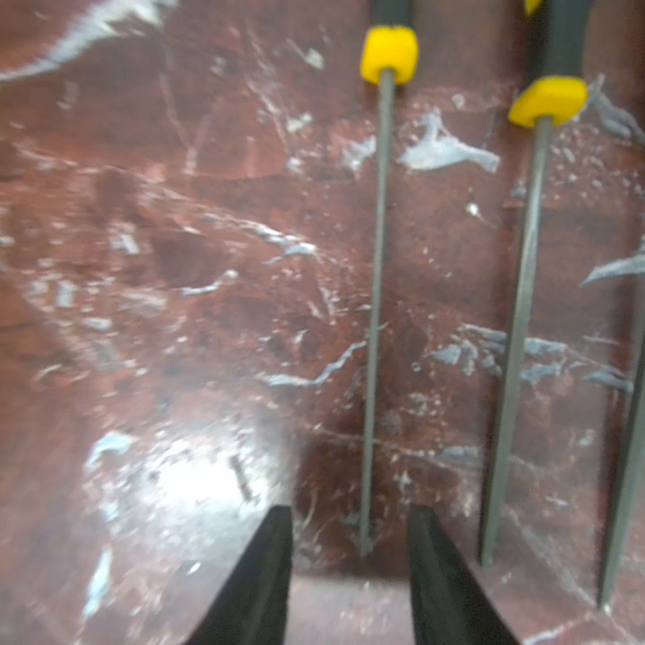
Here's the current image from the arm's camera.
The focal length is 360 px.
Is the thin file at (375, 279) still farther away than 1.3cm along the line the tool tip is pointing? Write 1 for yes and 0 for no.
1
